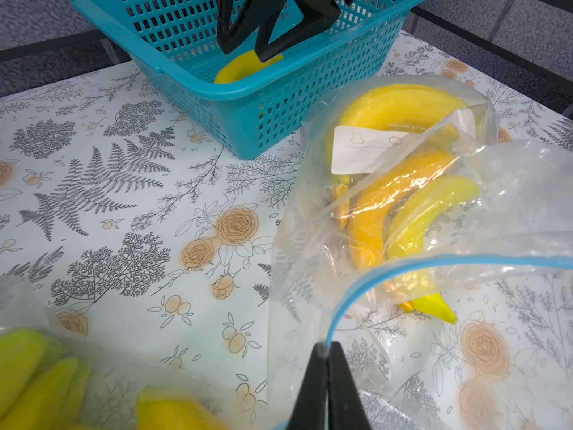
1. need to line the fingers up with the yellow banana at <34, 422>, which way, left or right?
Going by the photo, left.
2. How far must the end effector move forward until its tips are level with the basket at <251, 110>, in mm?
Looks like 169 millimetres.
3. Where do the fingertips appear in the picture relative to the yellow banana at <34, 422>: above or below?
The fingertips appear above the yellow banana at <34, 422> in the picture.
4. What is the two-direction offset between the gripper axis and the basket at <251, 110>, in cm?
You'd move 6.4 centimetres left and 6.8 centimetres up.
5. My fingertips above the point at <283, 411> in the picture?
Yes.
